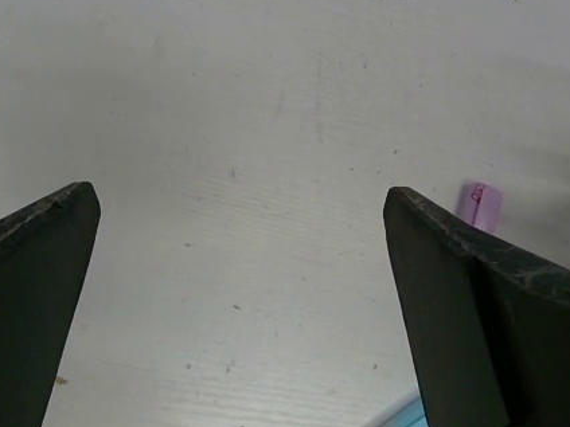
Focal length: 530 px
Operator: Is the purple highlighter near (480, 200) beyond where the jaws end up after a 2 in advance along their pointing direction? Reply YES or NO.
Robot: YES
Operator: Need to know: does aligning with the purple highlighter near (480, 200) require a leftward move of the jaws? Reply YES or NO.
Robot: NO
